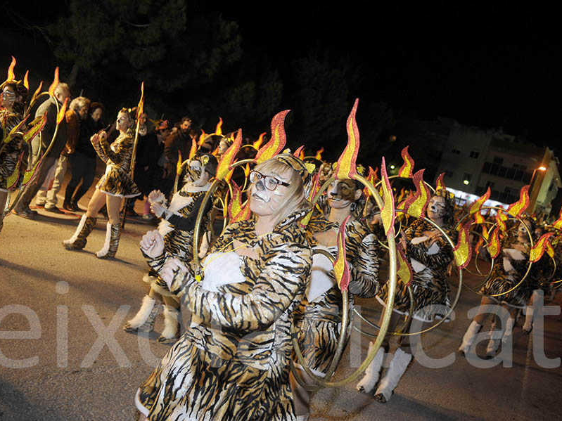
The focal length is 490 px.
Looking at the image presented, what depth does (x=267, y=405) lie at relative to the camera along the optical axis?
228 cm

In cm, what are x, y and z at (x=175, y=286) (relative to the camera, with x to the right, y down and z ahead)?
(-43, 31, 203)

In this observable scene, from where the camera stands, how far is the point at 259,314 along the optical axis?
2018 mm

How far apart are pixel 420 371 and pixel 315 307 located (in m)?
3.68

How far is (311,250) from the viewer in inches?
89.7

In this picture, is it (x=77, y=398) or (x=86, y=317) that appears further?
(x=86, y=317)

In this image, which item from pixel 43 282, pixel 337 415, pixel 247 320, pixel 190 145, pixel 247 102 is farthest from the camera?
pixel 247 102

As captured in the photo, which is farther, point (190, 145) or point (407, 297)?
point (190, 145)

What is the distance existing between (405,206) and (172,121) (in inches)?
669

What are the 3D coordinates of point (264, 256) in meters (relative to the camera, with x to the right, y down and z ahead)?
(-0.07, 0.21, 2.19)

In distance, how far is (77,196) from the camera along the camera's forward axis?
9564 mm

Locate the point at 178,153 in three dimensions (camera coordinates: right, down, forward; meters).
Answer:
(-2.35, -1.31, 11.30)

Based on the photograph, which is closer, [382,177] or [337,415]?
[382,177]

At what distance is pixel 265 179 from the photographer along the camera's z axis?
7.61 ft

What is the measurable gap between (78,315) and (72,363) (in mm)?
988

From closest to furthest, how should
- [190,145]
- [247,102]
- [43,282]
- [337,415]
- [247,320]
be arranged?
[247,320] < [337,415] < [43,282] < [190,145] < [247,102]

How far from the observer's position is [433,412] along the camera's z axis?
203 inches

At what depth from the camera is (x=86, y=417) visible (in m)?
3.38

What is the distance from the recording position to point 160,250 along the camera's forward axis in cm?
221

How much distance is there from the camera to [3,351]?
12.8 feet

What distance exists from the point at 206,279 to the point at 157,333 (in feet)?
10.6

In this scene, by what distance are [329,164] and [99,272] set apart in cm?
346

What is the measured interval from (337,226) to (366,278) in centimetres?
42
